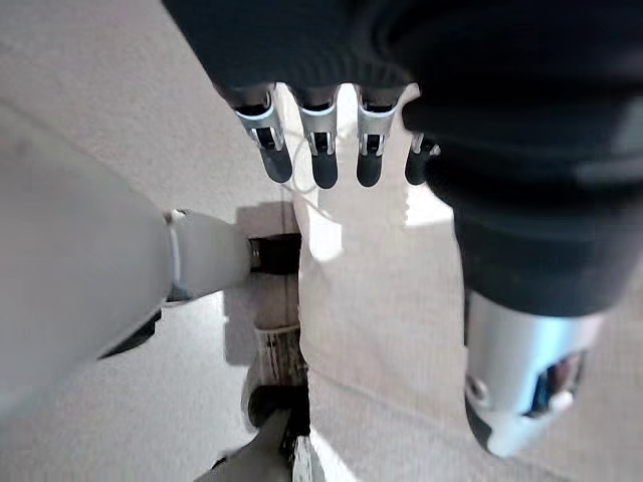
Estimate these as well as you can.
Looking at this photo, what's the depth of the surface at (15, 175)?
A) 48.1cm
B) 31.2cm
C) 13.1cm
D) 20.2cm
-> C)
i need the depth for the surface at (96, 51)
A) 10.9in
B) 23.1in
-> B)
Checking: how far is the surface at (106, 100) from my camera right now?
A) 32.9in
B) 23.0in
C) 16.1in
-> B)
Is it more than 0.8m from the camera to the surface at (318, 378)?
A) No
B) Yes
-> A)
